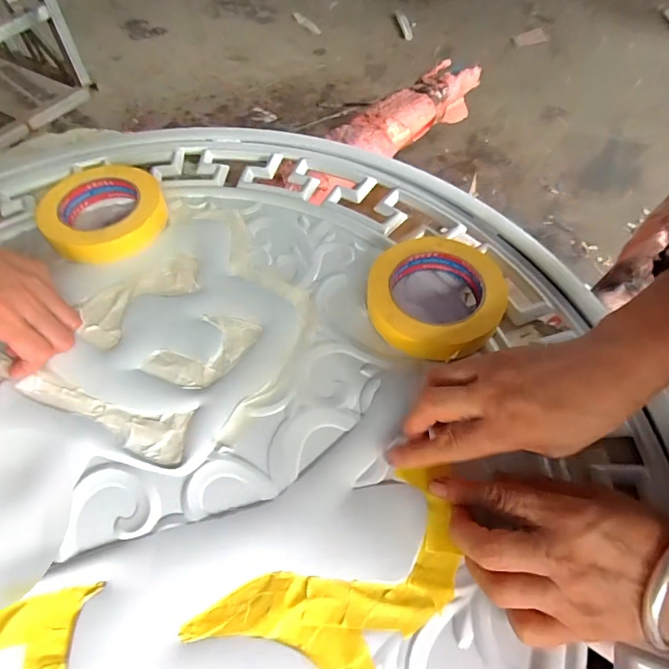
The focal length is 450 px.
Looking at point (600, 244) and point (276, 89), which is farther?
point (276, 89)

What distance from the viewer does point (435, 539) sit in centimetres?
29.6

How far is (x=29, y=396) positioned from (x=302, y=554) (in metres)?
0.252

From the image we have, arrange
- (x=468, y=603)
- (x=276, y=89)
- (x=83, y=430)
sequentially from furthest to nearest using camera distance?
(x=276, y=89), (x=83, y=430), (x=468, y=603)

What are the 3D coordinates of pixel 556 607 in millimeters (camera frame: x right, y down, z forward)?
(123, 151, 249)

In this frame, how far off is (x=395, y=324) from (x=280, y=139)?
311 mm

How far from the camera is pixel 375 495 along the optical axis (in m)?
0.310

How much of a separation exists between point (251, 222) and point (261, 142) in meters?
0.134

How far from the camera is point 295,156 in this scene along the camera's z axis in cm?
53.4

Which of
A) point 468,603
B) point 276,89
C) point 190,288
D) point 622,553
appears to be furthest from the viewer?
point 276,89

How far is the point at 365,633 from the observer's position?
26.9cm

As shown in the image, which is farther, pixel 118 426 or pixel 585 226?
pixel 585 226

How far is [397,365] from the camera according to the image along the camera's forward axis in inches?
14.55

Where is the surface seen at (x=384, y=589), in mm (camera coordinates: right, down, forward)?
(32, 159, 281)

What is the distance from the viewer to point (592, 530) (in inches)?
9.76

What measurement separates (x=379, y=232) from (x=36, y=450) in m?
0.355

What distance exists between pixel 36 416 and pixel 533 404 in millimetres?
363

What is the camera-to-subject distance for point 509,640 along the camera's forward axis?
0.266 meters

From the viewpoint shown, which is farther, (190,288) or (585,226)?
(585,226)

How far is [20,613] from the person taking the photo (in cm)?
28.1

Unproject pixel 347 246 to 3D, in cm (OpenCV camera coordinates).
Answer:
(1.3, -8.7, 44.8)

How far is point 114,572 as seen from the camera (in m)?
0.290

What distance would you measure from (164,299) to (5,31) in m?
2.036
